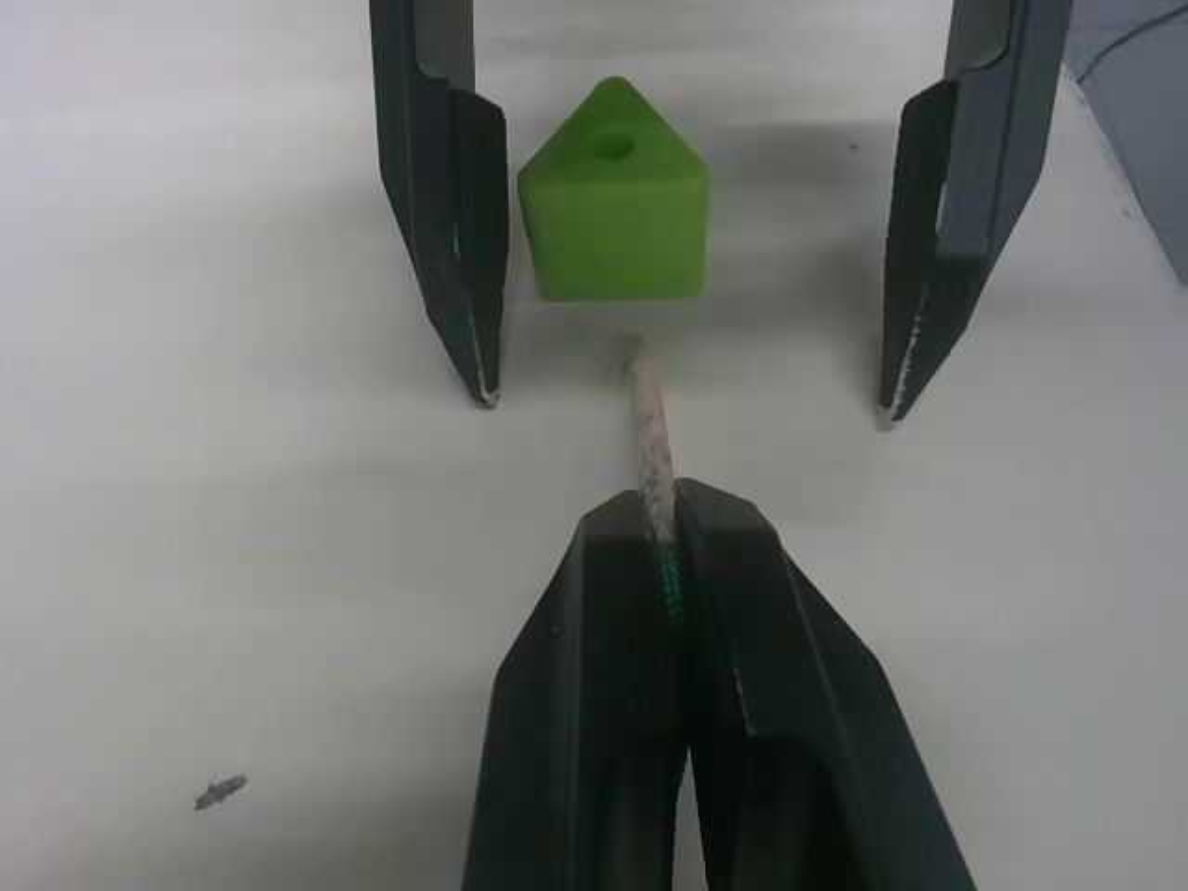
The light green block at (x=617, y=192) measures 0.031 meters across.
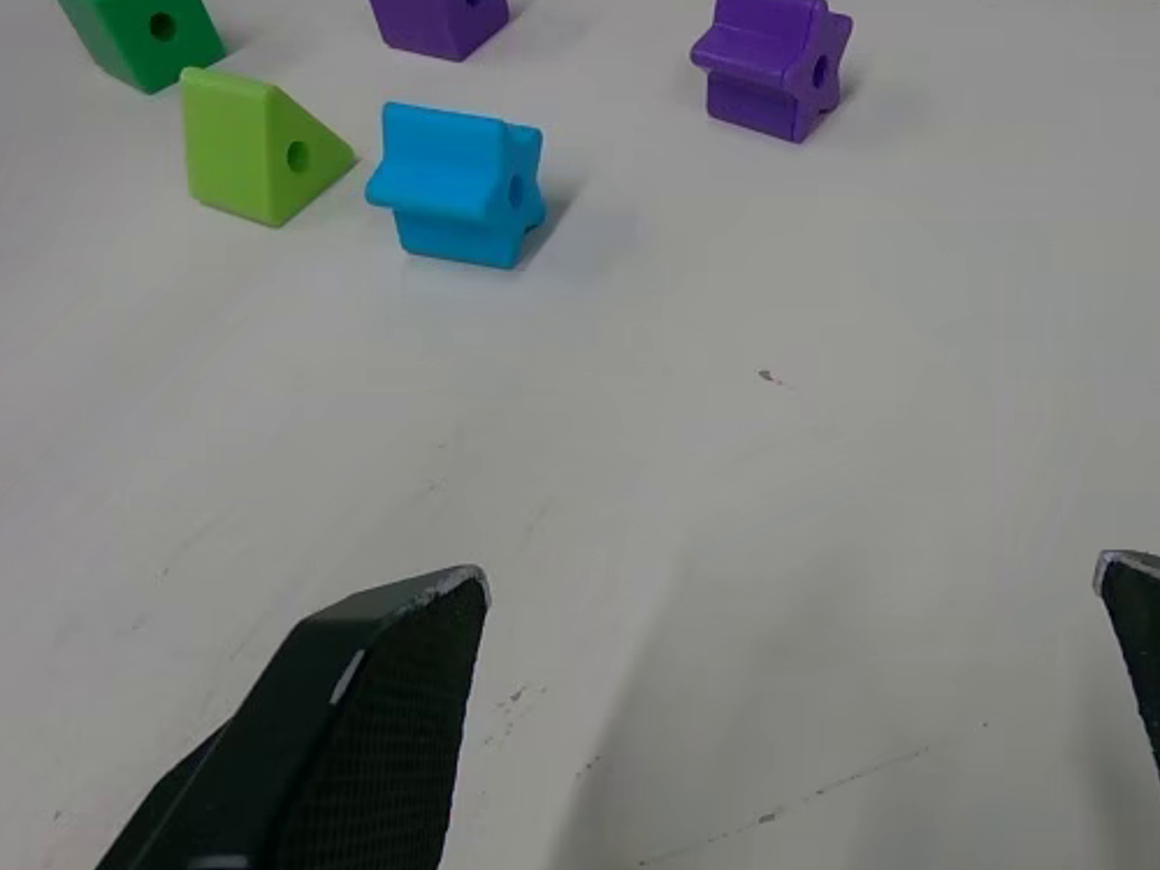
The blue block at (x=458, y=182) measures 0.037 meters across.
